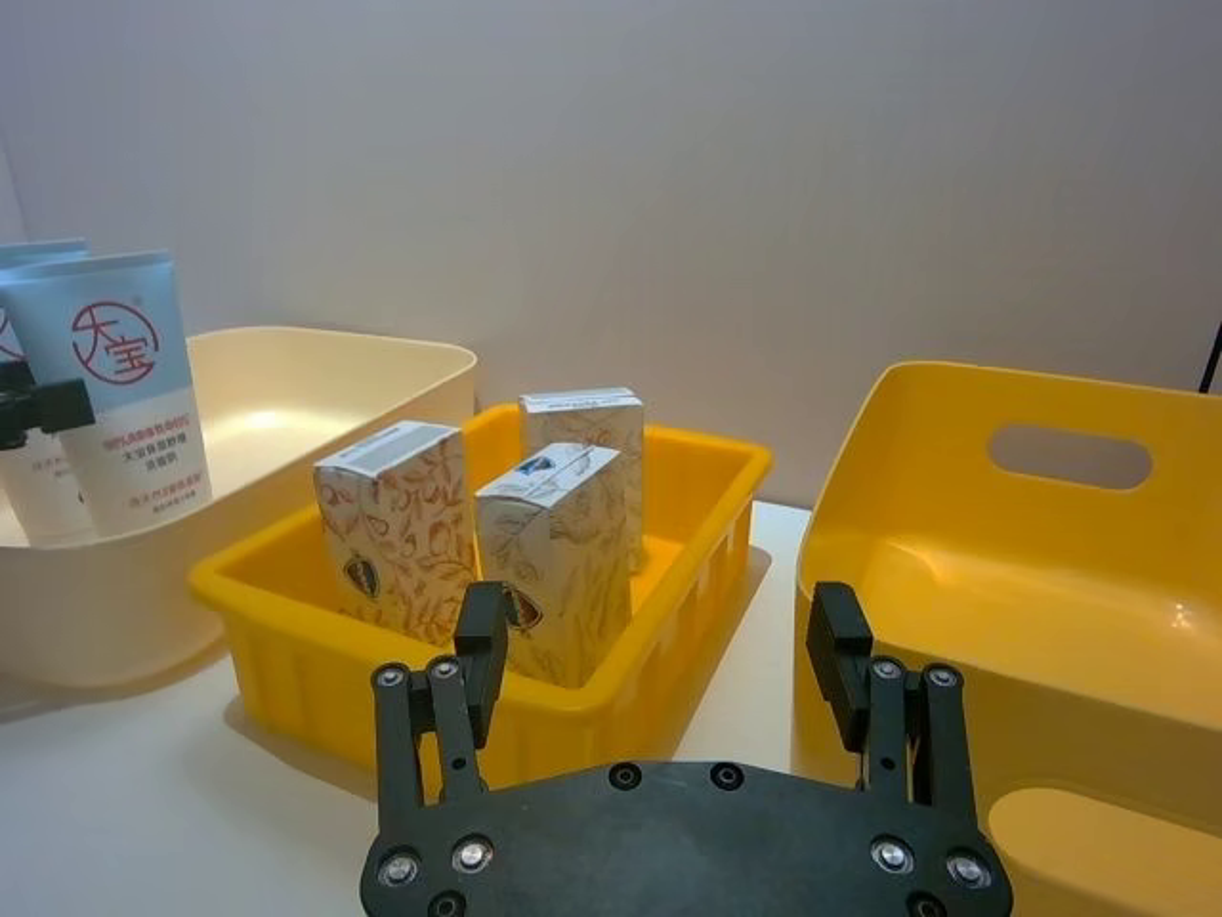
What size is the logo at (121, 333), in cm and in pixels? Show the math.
Physical span ≈ 3.4 cm
Endpoints: (86, 369), (142, 314)
Apparent span = √((142 − 86)² + (369 − 314)²) = 78 px
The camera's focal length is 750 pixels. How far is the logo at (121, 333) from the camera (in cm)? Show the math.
Depth = focal length × physical span / apparent span = 750 × 3.4 / 78 = 32.7 cm
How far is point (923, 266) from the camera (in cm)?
43.6
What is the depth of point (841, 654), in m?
0.15
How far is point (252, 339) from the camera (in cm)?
62.6
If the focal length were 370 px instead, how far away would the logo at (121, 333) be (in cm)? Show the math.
Depth = focal length × physical span / apparent span = 370 × 3.4 / 78 = 16.1 cm
